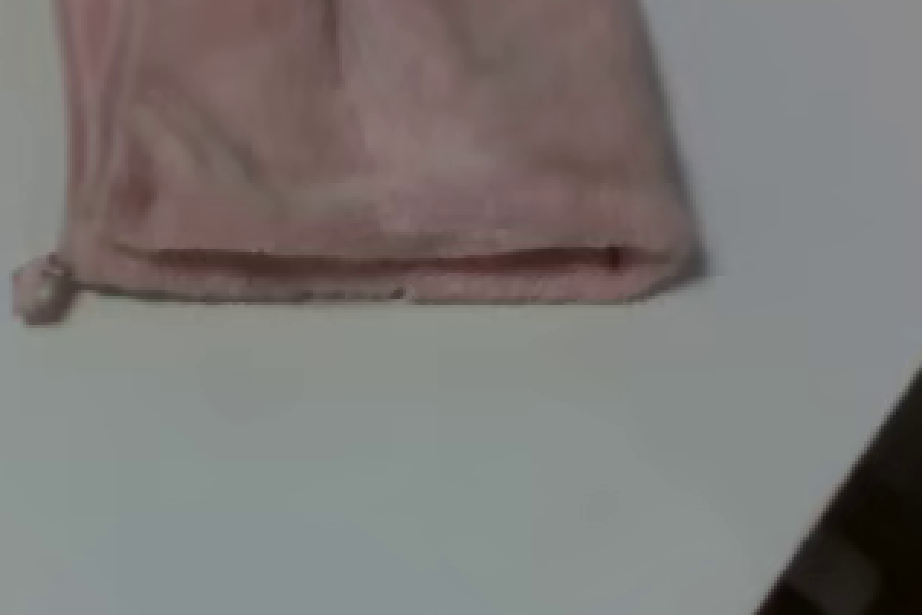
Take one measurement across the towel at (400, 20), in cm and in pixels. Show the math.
Real span ≈ 17.0 cm
Opposite edges: (62, 20), (639, 20)
Apparent span = 639 - 62 = 577 px
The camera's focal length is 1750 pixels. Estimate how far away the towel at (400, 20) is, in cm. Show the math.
Depth = focal length · real span / apparent span = 1750 · 17.0 / 577 = 51.6 cm
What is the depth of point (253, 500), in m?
0.449
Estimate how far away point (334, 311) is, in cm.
48.5
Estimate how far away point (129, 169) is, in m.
0.461
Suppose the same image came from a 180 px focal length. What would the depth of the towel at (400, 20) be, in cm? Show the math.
Depth = focal length · real span / apparent span = 180 · 17.0 / 577 = 5.3 cm
